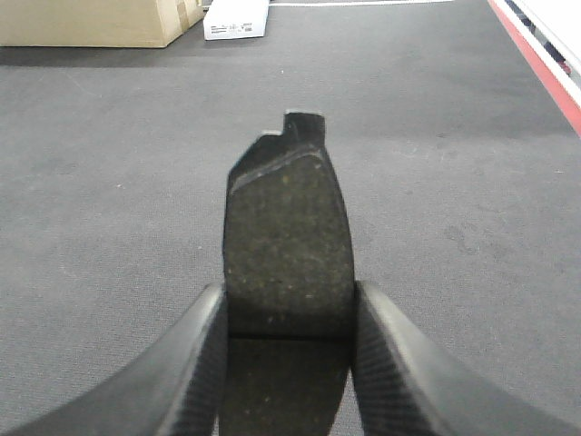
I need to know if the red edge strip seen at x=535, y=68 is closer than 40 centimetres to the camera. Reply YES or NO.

NO

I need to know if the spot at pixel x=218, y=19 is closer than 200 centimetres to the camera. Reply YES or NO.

YES

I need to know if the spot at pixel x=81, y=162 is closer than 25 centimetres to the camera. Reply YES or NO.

NO

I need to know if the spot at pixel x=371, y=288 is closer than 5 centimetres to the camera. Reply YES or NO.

NO

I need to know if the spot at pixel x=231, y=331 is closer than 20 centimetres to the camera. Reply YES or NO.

YES

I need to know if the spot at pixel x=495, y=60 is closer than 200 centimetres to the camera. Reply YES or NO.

YES

